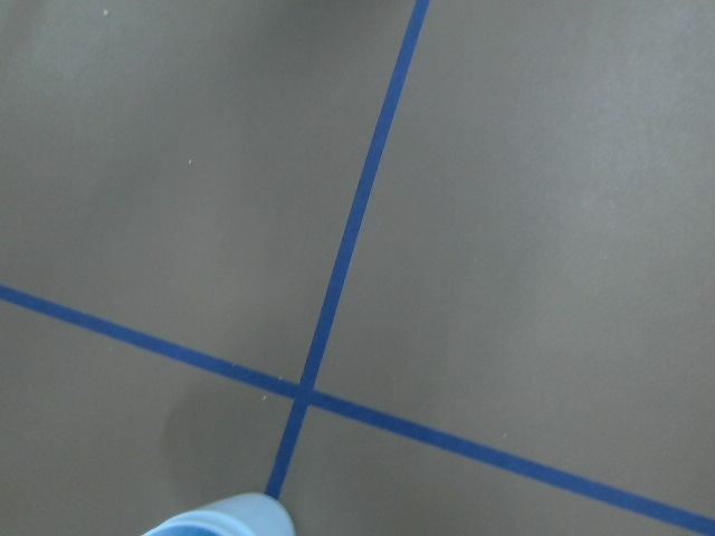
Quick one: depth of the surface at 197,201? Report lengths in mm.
Somewhere near 371 millimeters.

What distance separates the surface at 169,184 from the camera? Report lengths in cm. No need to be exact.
The surface at 169,184 sits about 38 centimeters away.

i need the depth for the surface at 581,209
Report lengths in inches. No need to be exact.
Looks like 13 inches.

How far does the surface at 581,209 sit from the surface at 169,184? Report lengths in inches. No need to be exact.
They're about 11 inches apart.

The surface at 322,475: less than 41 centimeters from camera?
yes

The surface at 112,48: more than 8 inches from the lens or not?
yes

